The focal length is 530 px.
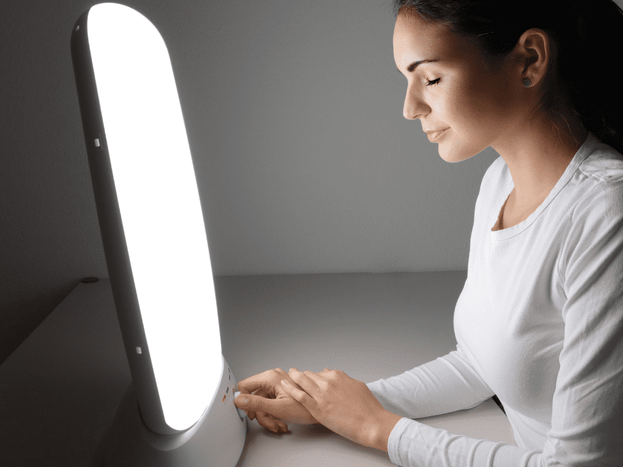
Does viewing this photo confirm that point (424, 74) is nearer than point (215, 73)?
Yes

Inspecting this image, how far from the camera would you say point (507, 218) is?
69 centimetres

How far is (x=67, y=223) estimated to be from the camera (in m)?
1.26

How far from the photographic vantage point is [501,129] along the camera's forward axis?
0.60m

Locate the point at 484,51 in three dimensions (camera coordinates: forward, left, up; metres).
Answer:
(0.55, -0.18, 0.19)

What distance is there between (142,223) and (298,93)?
0.77 meters

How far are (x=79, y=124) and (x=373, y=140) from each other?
66 centimetres

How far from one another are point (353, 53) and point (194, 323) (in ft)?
2.53

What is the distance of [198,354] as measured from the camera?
0.55 metres

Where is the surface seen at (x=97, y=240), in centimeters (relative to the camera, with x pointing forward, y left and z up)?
(127, 51, -2)

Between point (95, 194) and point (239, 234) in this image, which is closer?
point (95, 194)

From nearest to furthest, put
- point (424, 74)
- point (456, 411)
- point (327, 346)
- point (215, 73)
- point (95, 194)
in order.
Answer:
point (95, 194) → point (424, 74) → point (456, 411) → point (327, 346) → point (215, 73)

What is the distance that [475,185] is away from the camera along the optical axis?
1.21 meters

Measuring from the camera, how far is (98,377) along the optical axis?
864mm

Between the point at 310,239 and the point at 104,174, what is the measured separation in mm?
873

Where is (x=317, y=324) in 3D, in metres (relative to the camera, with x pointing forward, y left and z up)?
(1.01, -0.01, -0.17)

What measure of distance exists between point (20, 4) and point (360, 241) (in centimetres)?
89

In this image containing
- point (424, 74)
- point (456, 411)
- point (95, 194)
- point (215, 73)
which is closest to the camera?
point (95, 194)

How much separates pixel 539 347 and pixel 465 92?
286 mm

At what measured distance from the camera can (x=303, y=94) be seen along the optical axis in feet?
3.75

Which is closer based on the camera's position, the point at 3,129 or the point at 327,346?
the point at 327,346

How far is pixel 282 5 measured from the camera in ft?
3.58

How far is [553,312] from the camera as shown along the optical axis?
55 centimetres
